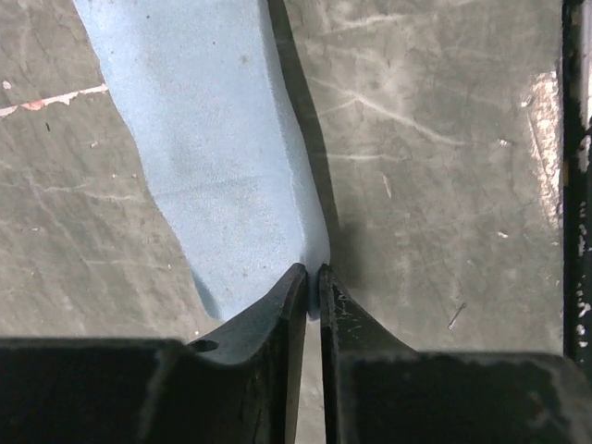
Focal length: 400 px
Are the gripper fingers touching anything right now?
Yes, the edge of the fabric.
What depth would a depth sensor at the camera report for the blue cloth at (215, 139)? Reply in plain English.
That's 5.7 inches.
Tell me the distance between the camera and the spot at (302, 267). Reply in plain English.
About 5.3 inches from the camera.
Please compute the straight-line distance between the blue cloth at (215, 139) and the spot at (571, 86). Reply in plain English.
The distance is about 4.5 inches.
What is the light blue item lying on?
A worn grey surface.
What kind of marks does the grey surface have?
It's covered in pale scratches, streaks and scuffs.
